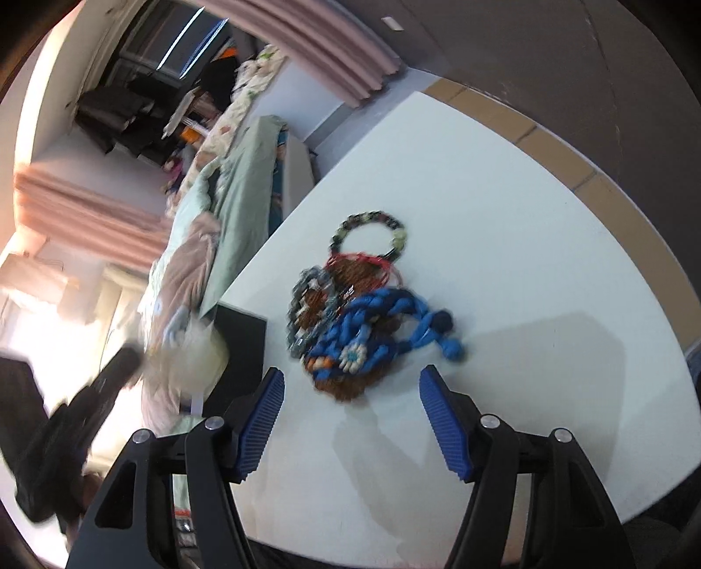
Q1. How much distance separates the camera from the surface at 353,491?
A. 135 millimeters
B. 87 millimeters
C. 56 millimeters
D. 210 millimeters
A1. A

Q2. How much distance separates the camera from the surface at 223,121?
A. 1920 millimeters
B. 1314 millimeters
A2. B

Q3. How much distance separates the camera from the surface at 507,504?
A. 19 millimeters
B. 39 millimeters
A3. B

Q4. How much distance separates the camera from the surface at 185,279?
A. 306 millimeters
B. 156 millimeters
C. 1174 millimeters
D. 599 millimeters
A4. D

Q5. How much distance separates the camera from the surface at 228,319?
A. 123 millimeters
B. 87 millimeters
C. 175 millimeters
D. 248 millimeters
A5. D

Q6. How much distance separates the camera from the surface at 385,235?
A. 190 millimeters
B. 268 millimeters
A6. A

